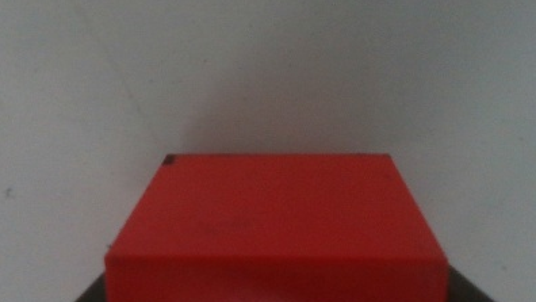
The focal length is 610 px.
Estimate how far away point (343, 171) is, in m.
0.135
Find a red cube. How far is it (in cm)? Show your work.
Position in the image: (276, 262)
Edges: (106, 274), (447, 274)
Size in the image = 447 − 106 = 341 px
Physical size ≈ 5.2 cm
Distance = focal length × physical size / size in the image = 610 × 5.2 / 341 = 9.3 cm
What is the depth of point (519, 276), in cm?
16.1
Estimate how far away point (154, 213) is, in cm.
10.9
